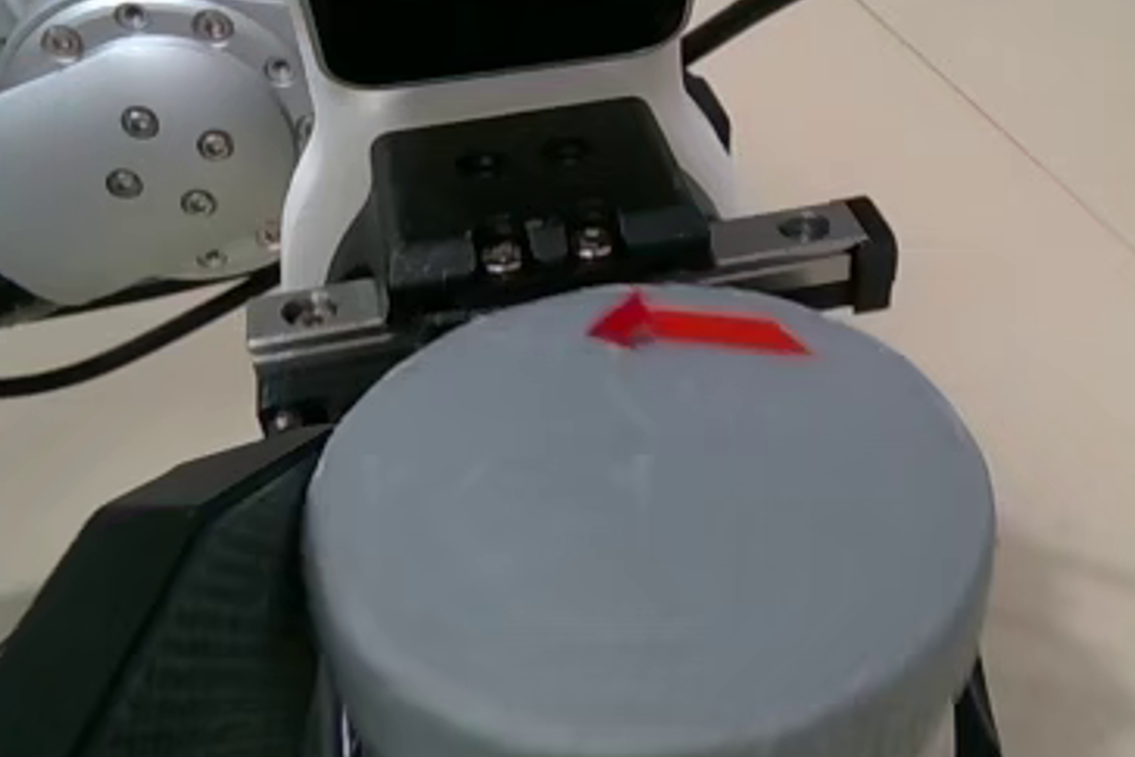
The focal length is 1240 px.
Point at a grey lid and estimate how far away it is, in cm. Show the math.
Pixel: (647, 590)
Opposite edges: (307, 562), (990, 562)
Apparent size = 990 - 307 = 683 px
Real size ≈ 4.6 cm
Depth = focal length × real size / apparent size = 1240 × 4.6 / 683 = 8.4 cm
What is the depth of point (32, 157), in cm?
20.3
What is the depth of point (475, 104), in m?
0.149
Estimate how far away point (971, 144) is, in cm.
50.4
